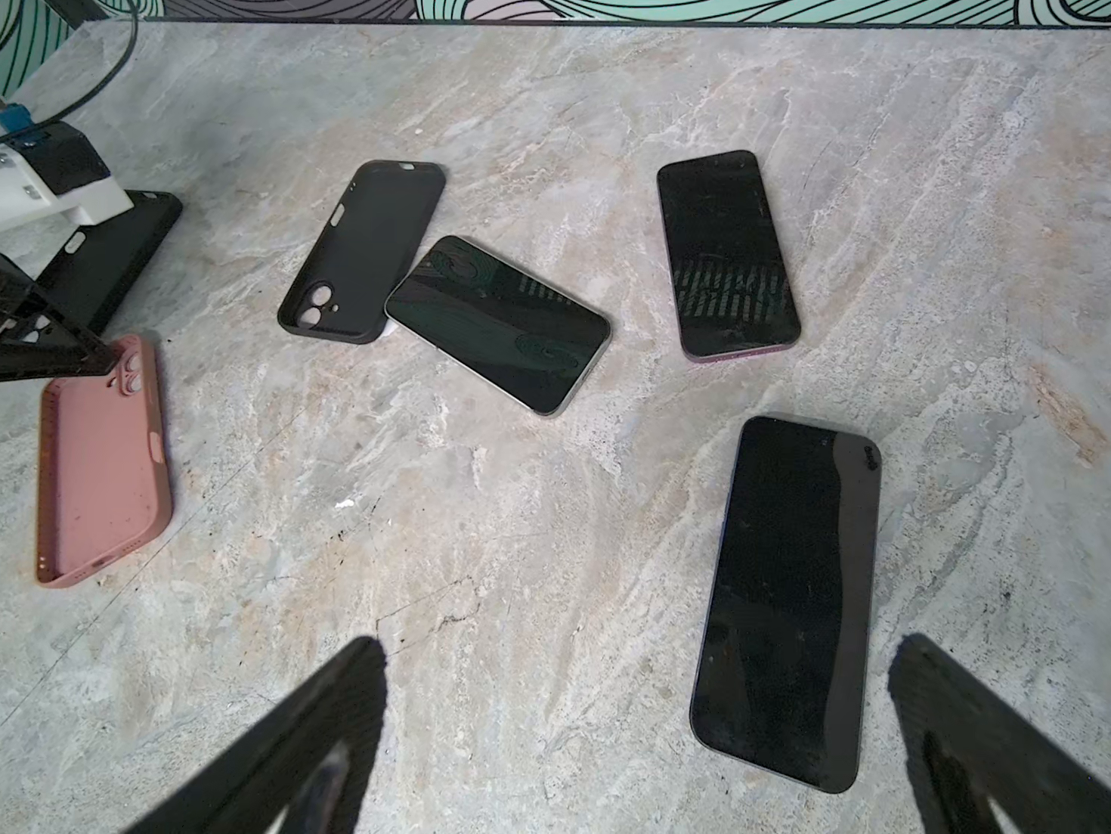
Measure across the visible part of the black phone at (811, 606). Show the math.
Actual size ≈ 6.9 cm
Edges: (713, 589), (868, 617)
Apparent size = √((868 - 713)² + (617 - 589)²) = 158 px
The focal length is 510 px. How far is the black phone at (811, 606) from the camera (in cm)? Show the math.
Distance = focal length × actual size / apparent size = 510 × 6.9 / 158 = 22.3 cm
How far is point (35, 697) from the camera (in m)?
0.272
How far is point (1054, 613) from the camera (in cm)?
22.9
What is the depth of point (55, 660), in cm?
27.9
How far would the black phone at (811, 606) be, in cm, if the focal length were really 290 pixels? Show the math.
Distance = focal length × actual size / apparent size = 290 × 6.9 / 158 = 12.7 cm
